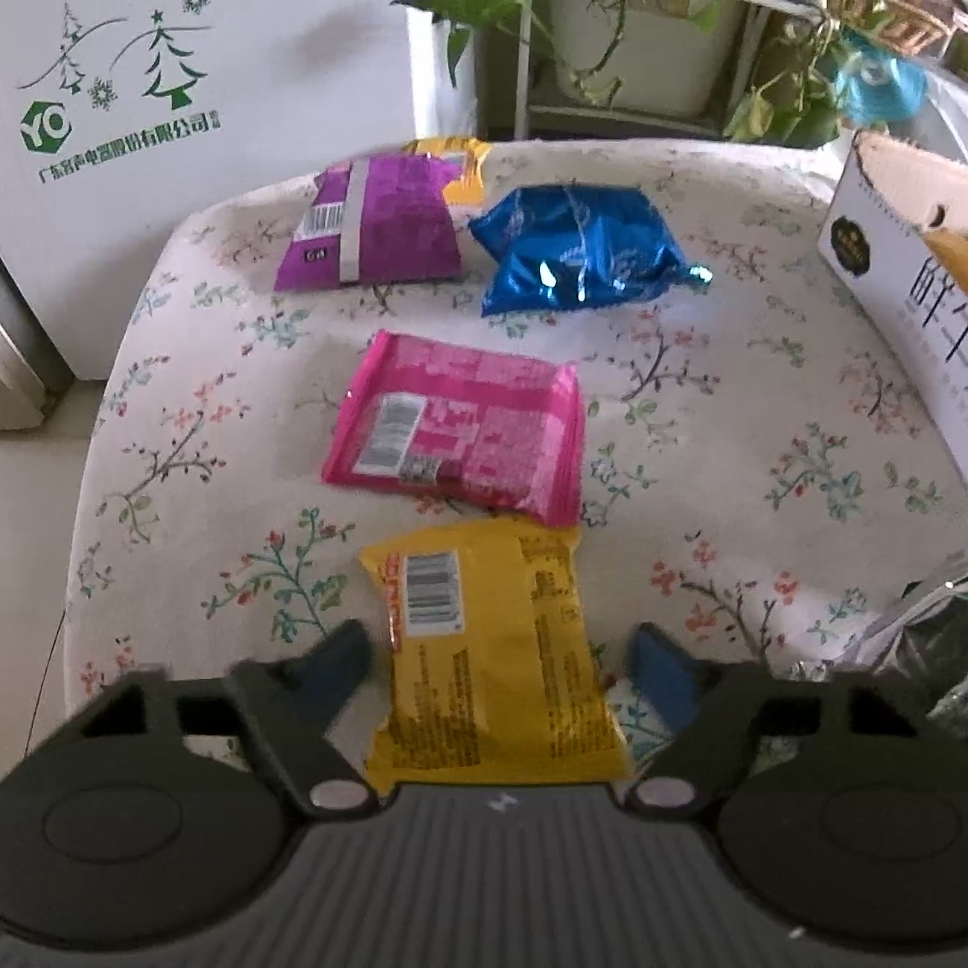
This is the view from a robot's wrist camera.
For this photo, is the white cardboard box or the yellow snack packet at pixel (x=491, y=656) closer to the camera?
yellow snack packet
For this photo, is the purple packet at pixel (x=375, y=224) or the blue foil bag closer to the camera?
blue foil bag
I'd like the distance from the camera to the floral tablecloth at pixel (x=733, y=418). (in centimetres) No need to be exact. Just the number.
21
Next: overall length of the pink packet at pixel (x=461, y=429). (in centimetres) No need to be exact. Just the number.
9
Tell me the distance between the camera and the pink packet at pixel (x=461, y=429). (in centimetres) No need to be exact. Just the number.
18
